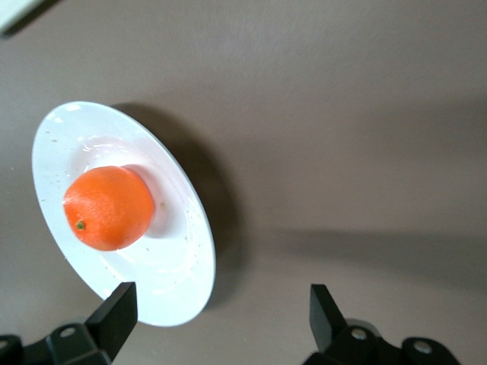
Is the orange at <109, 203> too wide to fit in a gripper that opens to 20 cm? No.
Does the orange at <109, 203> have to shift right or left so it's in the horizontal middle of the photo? right
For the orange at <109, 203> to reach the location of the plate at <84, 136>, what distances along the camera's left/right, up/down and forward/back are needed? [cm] 3.9 to the left, then 5.9 up, then 3.4 forward
